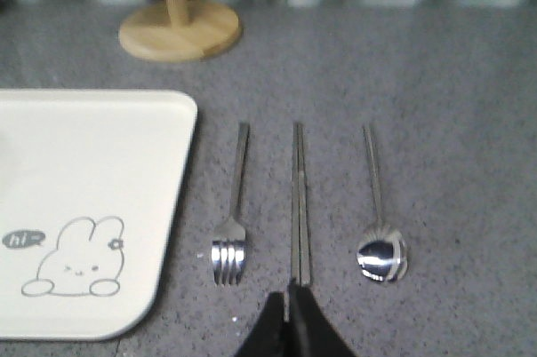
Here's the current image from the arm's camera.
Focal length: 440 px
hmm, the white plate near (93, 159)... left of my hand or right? left
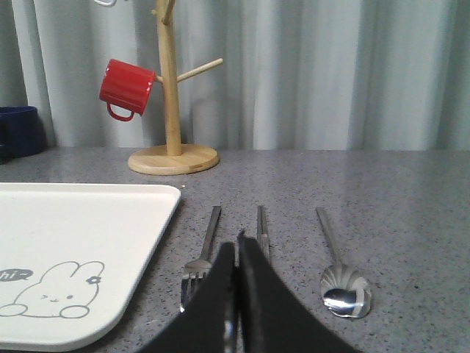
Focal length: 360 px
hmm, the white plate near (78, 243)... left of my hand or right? left
